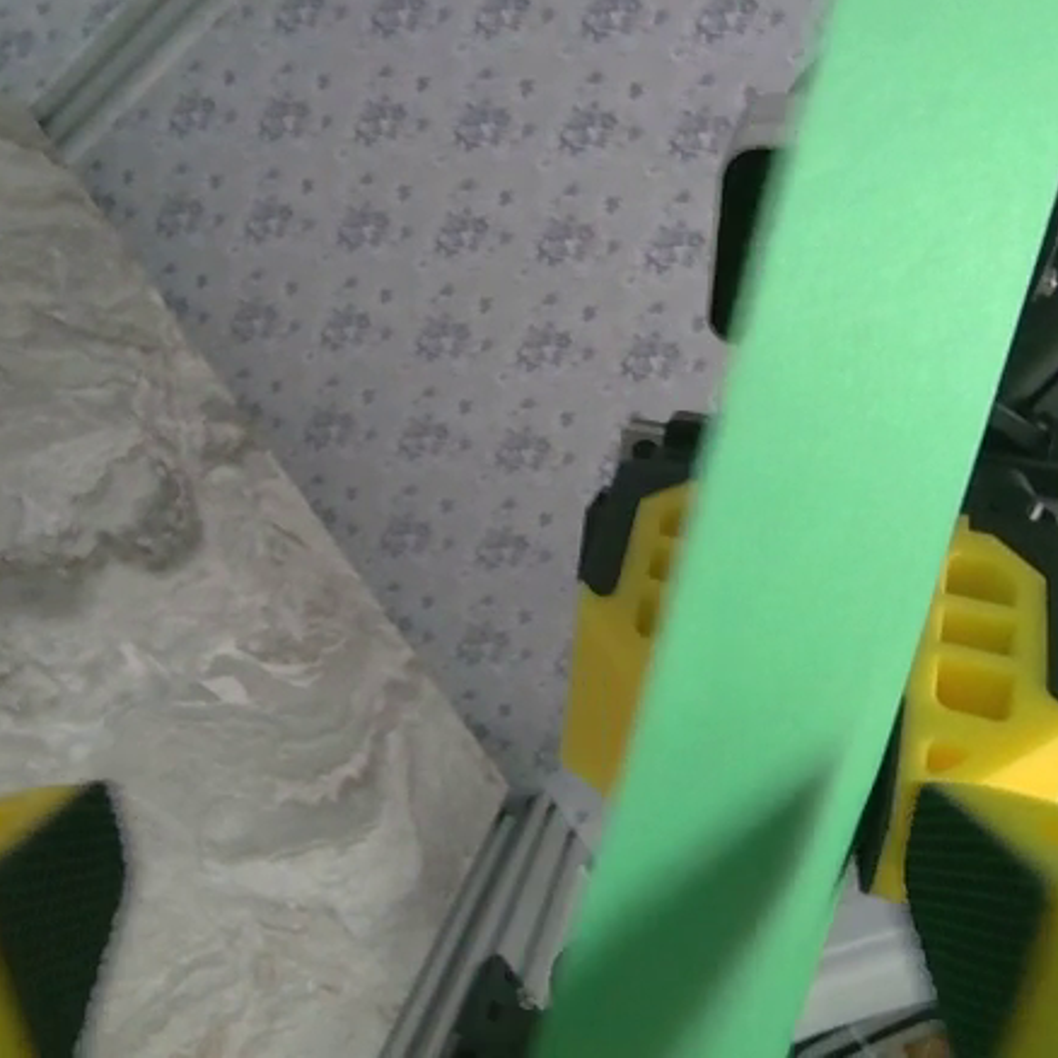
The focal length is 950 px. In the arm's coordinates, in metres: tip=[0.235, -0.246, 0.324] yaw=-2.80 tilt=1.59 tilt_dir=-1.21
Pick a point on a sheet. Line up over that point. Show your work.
Sheet: at (897, 382)
Going straight down, the gripper lands at: (510, 836)
Error right in the image ≈ -0.011 m, after correcting for the viewing angle (in raw pixels, the point is right of the landing spot)
Error up in the image ≈ 0.010 m
Image right, in the arm's axes = (cos(yaw), sin(yaw)) = (cos(-2.80), sin(-2.80)) = (-0.942, -0.335)
Image up, in the arm's axes = (-sin(yaw), cos(yaw)) = (0.335, -0.942)
Move = error right · image right + error up · image up = -0.011 · (-0.942, -0.335) + 0.010 · (0.335, -0.942) = (0.014, -0.006) m
Goal = tip + move = (0.235, -0.246) + (0.014, -0.006) = (0.249, -0.252) m
Length of the move = √(0.014² + (-0.006)²) = 0.015 m
Already lined up (within 0.02 m)? 0.015 < 0.02, so yes
